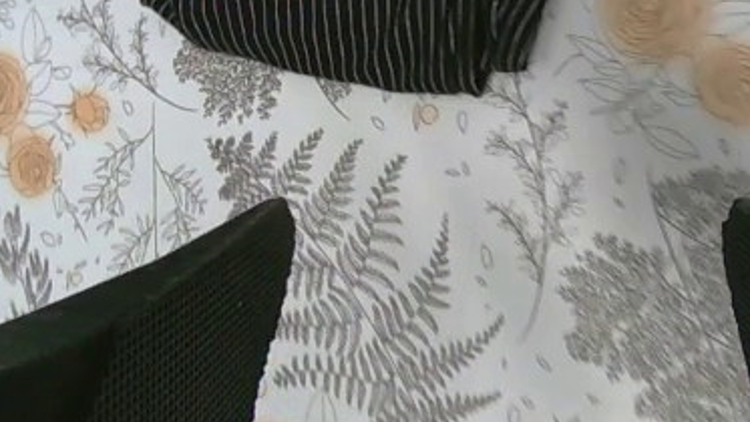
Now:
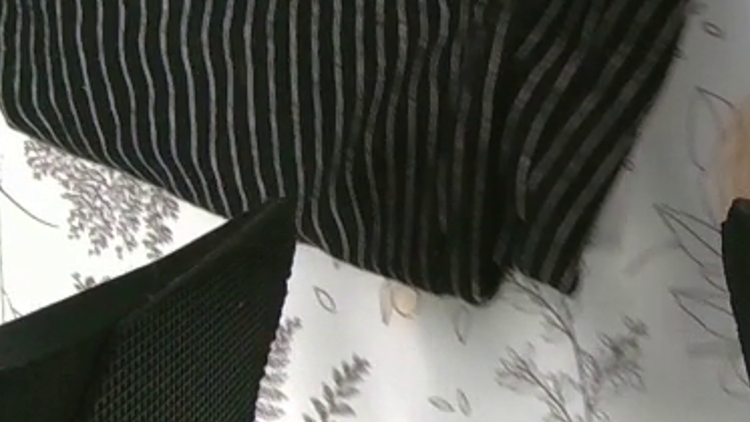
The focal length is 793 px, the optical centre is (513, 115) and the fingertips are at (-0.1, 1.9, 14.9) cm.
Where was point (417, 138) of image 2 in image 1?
[435, 6]
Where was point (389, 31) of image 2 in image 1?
out of view
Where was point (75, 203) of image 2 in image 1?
[209, 93]
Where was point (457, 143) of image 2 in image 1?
out of view
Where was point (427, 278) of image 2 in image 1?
[444, 83]
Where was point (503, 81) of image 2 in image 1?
out of view
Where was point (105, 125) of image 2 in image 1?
[246, 21]
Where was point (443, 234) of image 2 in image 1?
[452, 53]
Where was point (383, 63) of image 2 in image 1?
out of view
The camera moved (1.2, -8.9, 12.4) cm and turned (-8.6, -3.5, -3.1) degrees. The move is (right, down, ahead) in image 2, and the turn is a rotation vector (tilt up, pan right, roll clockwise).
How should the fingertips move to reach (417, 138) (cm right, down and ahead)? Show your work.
In image 1: (435, 6)
Lens distortion: small
Without the rotation = (435, 6) rotated by (8.6, 3.5, 3.1) degrees = (491, -121)
Disparity in y = -121 - 138 = -259 px
Pixels from centre = -121 - 115 = -236 px
Depth = (focal length * move down - pixels from centre * move ahead) / disparity = (793 * (-8.9) - (-236) * 12.4) / (-259) = (-7057.7 - (-2926.4)) / (-259) = -4131.3 / (-259) = 16.0 cm
Right of the camera = (x - centre x) * depth / focal length = (417 - 513) * 16.0 / 793 = -1.9 cm
Down from the camera = (y - centre y) * depth / focal length = (138 - 115) * 16.0 / 793 = 0.5 cm
From the fingertips = (right, down, depth) - fingertips = (-1.9, 0.5, 16.0) - (-0.1, 1.9, 14.9) = (-1.8, -1.4, 1.1) cm
Would the fingertips close on that exact spot? no
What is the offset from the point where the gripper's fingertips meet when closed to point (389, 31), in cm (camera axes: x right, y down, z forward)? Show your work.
In image 1: out of view, so can't triangulate
Depth ≈ 16.7 cm
Right of the camera = (x - centre x) * depth / focal length = (389 - 513) * 16.7 / 793 = -2.6 cm
Down from the camera = (y - centre y) * depth / focal length = (31 - 115) * 16.7 / 793 = -1.8 cm
From the fingertips = (right, down, depth) - fingertips = (-2.6, -1.8, 16.7) - (-0.1, 1.9, 14.9) = (-2.5, -3.7, 1.8) cm
Would the fingertips close on that exact spot? no
